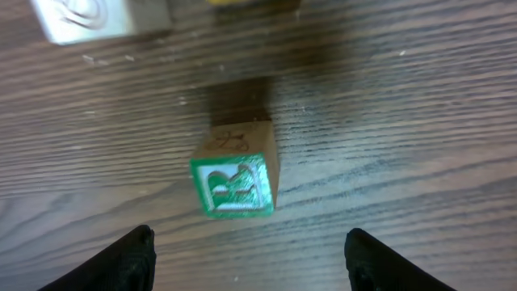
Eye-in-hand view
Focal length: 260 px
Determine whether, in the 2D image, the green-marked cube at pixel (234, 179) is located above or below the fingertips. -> Above
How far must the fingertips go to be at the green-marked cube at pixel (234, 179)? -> 2.3 cm
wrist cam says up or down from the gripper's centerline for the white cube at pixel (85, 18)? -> Up
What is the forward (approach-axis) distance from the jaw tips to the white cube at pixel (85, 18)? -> 1.6 cm
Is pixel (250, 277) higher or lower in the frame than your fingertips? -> Lower
